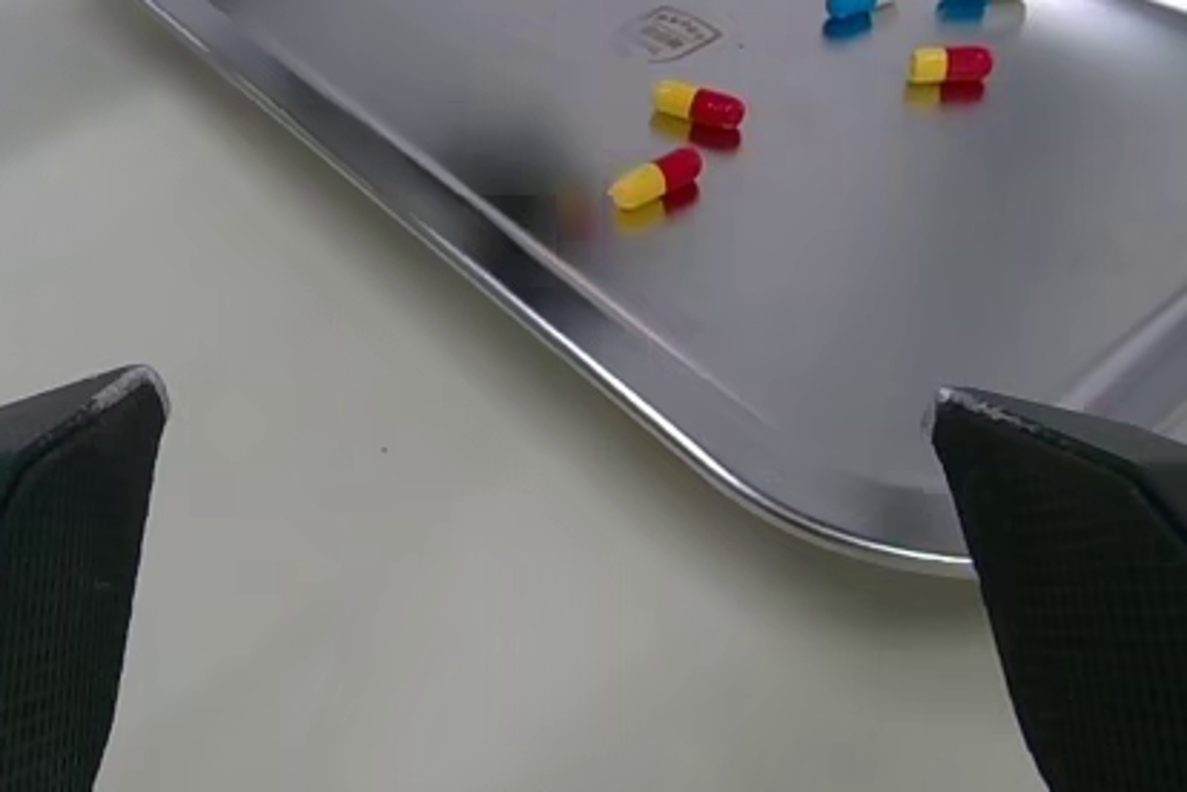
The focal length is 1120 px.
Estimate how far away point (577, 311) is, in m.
0.180
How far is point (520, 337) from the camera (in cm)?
20.7
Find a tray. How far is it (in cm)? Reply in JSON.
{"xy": [1131, 233], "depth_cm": 20.4}
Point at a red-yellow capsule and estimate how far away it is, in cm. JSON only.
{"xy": [672, 173], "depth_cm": 22.4}
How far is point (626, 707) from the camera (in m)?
0.156
